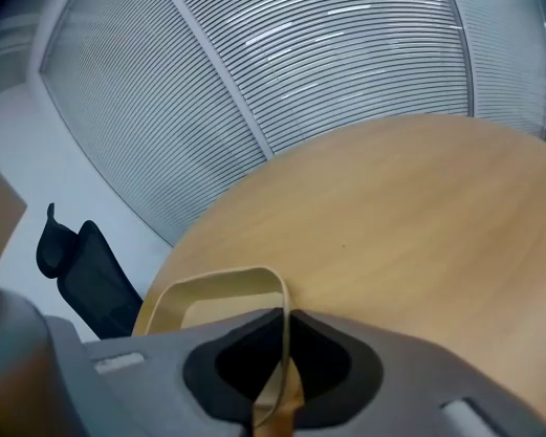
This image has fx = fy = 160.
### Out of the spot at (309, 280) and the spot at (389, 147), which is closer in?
the spot at (309, 280)

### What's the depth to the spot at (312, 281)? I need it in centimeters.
around 17.4 centimetres

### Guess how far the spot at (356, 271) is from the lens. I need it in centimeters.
around 15.6 centimetres

